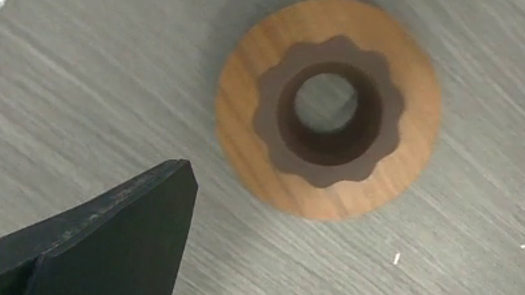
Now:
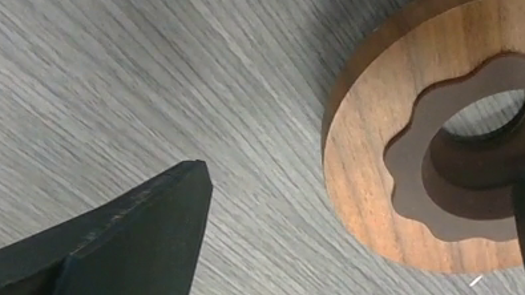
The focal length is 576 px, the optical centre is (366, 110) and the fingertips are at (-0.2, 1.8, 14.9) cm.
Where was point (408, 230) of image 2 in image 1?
[292, 184]
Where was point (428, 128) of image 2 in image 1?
[271, 100]
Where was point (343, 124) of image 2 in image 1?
[221, 109]
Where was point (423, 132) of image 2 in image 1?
[269, 103]
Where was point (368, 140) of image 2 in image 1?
[240, 118]
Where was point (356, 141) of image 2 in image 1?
[233, 120]
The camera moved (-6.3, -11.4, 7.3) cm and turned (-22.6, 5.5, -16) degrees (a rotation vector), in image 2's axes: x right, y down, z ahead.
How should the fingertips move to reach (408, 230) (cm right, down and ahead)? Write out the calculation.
Match in image 1: (292, 184)
Lens distortion: small
With the camera's turn undone = (292, 184) rotated by (22.6, -5.5, 16) degrees = (246, -79)
Shift in y = -79 - 230 = -309 px
Pixels from centre = -79 - 110 = -189 px
Depth = (focal length × move down - pixels from centre × move ahead) / shift = (576 × (-11.4) - (-189) × 7.3) / (-309) = (-6566.4 - (-1379.7)) / (-309) = -5186.7 / (-309) = 16.8 cm
Right of the camera = (x - centre x) × depth / focal length = (408 - 366) × 16.8 / 576 = 1.2 cm
Down from the camera = (y - centre y) × depth / focal length = (230 - 110) × 16.8 / 576 = 3.5 cm
From the fingertips = (right, down, depth) - fingertips = (1.2, 3.5, 16.8) - (-0.2, 1.8, 14.9) = (1.4, 1.7, 1.9) cm
Between the fingers? no
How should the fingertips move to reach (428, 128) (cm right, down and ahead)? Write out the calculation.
Match in image 1: (271, 100)
Lens distortion: small
With the camera's turn undone = (271, 100) rotated by (22.6, -5.5, 16) degrees = (242, -181)
Shift in y = -181 - 128 = -309 px
Pixels from centre = -181 - 110 = -291 px
Depth = (focal length × move down - pixels from centre × move ahead) / shift = (576 × (-11.4) - (-291) × 7.3) / (-309) = (-6566.4 - (-2124.3)) / (-309) = -4442.1 / (-309) = 14.4 cm
Right of the camera = (x - centre x) × depth / focal length = (428 - 366) × 14.4 / 576 = 1.6 cm
Down from the camera = (y - centre y) × depth / focal length = (128 - 110) × 14.4 / 576 = 0.4 cm
From the fingertips = (right, down, depth) - fingertips = (1.6, 0.4, 14.4) - (-0.2, 1.8, 14.9) = (1.8, -1.4, -0.5) cm
Between the fingers? maybe
